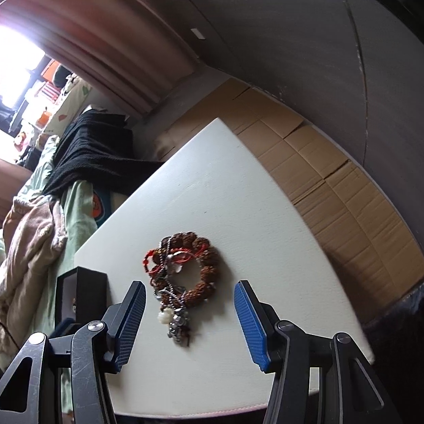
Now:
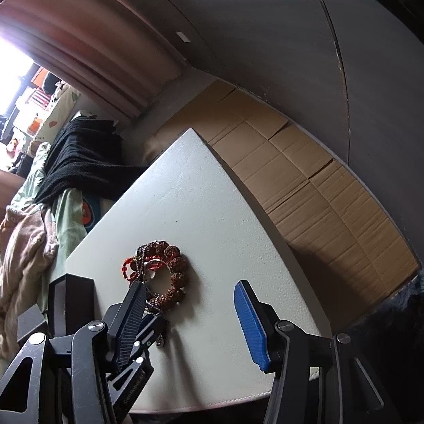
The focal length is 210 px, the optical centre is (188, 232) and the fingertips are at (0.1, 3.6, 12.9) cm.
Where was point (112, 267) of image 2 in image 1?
[128, 261]
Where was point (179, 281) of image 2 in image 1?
[210, 275]
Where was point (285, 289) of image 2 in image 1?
[328, 283]
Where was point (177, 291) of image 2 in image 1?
[207, 286]
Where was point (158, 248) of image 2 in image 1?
[185, 240]
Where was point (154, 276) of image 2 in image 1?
[181, 270]
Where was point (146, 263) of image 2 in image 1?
[171, 256]
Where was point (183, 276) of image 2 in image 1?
[215, 270]
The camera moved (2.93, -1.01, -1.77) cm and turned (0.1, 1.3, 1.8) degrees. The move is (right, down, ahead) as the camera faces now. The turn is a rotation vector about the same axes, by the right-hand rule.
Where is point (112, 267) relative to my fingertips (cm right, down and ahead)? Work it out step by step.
Same point in image 1: (128, 261)
Lens distortion: too large to triangulate
Depth by eye ≈ 33.0 cm
Right of the camera ≈ -12.7 cm
Down from the camera ≈ 5.9 cm
Offset = (right, down, depth) - fingertips = (-12.7, 5.9, 33.0) - (0.1, 3.6, 12.9) = (-12.8, 2.3, 20.1) cm
Between the fingers? no
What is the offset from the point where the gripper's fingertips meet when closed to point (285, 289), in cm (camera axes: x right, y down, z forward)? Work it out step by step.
Same point in image 1: (328, 283)
Lens distortion: too large to triangulate
Depth by eye ≈ 16.1 cm
Right of the camera ≈ 8.3 cm
Down from the camera ≈ 4.9 cm
Offset = (right, down, depth) - fingertips = (8.3, 4.9, 16.1) - (0.1, 3.6, 12.9) = (8.2, 1.3, 3.2) cm
Between the fingers? no
